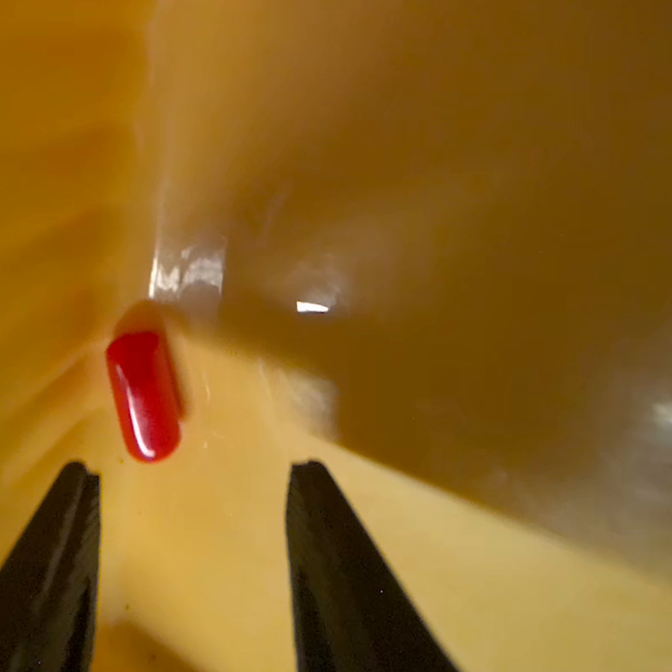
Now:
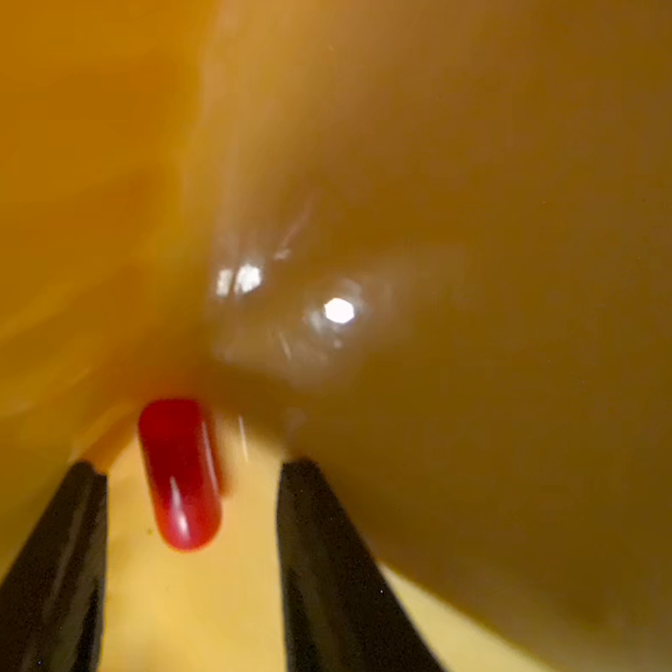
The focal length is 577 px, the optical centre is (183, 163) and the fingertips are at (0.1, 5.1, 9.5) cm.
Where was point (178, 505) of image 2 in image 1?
[141, 420]
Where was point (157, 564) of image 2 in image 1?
[132, 489]
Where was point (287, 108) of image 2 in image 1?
[222, 71]
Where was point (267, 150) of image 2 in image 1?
[207, 108]
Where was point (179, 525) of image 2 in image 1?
[144, 437]
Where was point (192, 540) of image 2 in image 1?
[156, 452]
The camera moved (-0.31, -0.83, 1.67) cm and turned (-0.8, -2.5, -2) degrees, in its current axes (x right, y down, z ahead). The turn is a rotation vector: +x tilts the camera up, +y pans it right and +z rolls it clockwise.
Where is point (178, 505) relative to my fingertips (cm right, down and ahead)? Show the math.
Same point in image 1: (141, 420)
Lens distortion: small
With the camera's turn undone = (141, 420) rotated by (0.8, 2.5, 2) degrees = (158, 409)
Parallax in y = 409 - 505 = -96 px
Pixels from centre = 409 - 163 = 246 px
Depth = (focal length * move down - pixels from centre * move ahead) / parallax = (577 * (-0.83) - 246 * 1.67) / (-96) = (-478.91 - 410.82) / (-96) = -889.73 / (-96) = 9.3 cm
Right of the camera ≈ -0.1 cm
Down from the camera ≈ 5.1 cm
Offset = (right, down, depth) - fingertips = (-0.1, 5.1, 9.3) - (0.1, 5.1, 9.5) = (-0.2, 0.0, -0.2) cm
Between the fingers? yes
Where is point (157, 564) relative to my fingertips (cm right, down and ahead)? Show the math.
Same point in image 1: (132, 489)
Lens distortion: small
With the camera's turn undone = (132, 489) rotated by (0.8, 2.5, 2) degrees = (147, 476)
Parallax in y = 476 - 564 = -88 px
Pixels from centre = 476 - 163 = 313 px
Depth = (focal length * move down - pixels from centre * move ahead) / parallax = (577 * (-0.83) - 313 * 1.67) / (-88) = (-478.91 - 522.71) / (-88) = -1001.62 / (-88) = 11.4 cm
Right of the camera ≈ -0.5 cm
Down from the camera ≈ 7.4 cm
Offset = (right, down, depth) - fingertips = (-0.5, 7.4, 11.4) - (0.1, 5.1, 9.5) = (-0.6, 2.3, 1.9) cm
Between the fingers? no
